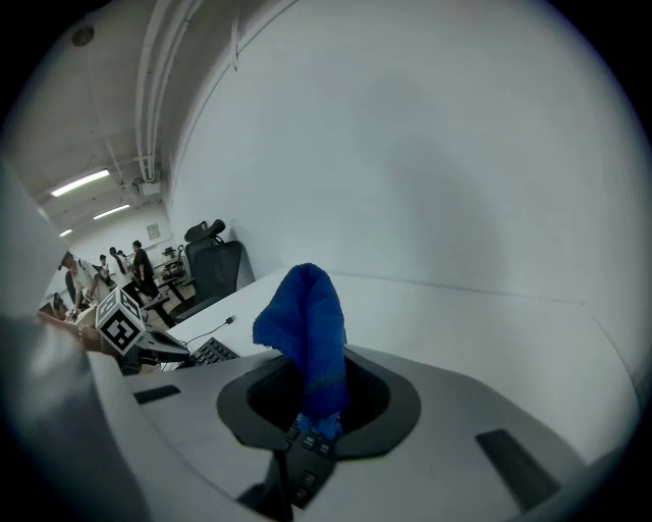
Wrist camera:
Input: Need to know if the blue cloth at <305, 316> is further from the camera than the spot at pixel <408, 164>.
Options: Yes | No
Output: No
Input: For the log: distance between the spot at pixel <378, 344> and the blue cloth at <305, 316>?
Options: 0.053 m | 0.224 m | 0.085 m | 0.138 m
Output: 0.224 m
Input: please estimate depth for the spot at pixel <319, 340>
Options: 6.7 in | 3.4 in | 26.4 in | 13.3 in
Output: 3.4 in
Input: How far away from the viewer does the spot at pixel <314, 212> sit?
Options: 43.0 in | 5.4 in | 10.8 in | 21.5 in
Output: 21.5 in
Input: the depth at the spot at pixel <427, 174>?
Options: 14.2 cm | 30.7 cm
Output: 30.7 cm
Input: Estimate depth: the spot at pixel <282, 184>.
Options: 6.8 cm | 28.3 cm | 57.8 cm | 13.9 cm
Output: 57.8 cm
